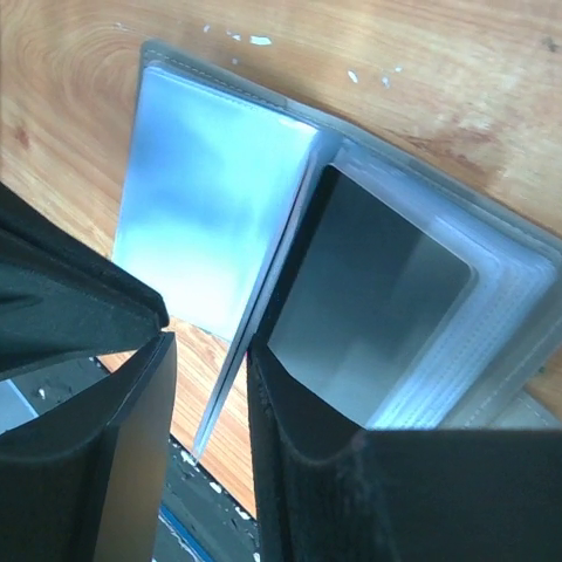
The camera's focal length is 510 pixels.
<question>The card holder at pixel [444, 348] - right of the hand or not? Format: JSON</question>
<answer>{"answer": true}</answer>
